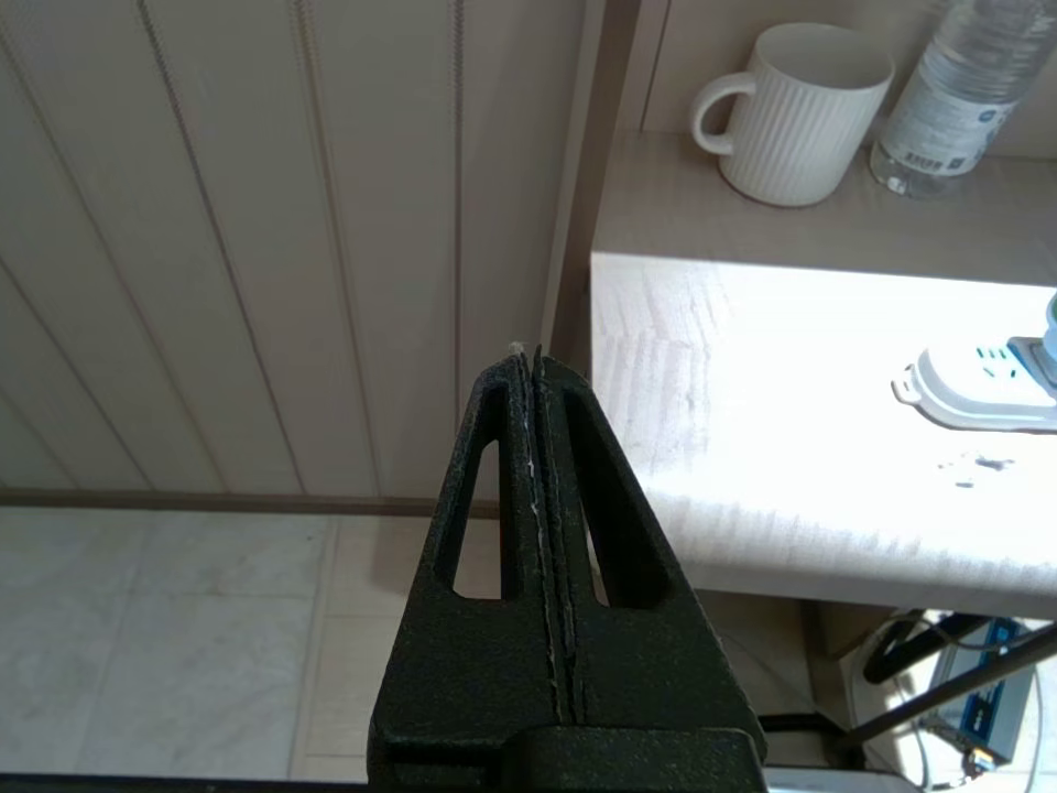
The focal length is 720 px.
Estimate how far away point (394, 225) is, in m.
0.733
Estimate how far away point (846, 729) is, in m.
1.038
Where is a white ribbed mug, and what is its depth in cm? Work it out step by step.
Pixel: (799, 106)
Endpoints: (730, 75), (859, 144)
Size in the image = sqrt((859 - 730)^2 + (144 - 75)^2) = 146 px
Real size: about 10.8 cm
Distance = focal length * real size / size in the image = 720 * 10.8 / 146 = 53.3 cm
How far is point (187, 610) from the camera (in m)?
1.152
